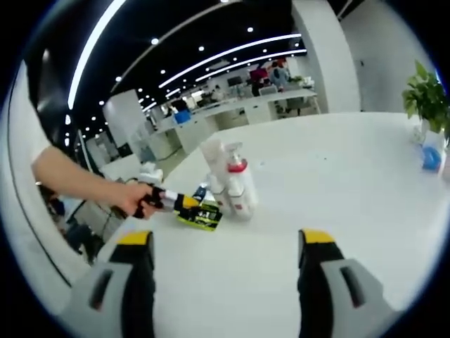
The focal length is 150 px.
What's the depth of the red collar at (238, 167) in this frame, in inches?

11.4 in.

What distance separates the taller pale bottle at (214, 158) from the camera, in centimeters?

31.3 cm.

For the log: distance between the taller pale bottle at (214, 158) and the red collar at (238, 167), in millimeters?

55 mm.

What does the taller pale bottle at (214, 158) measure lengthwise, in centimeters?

9.0 cm.

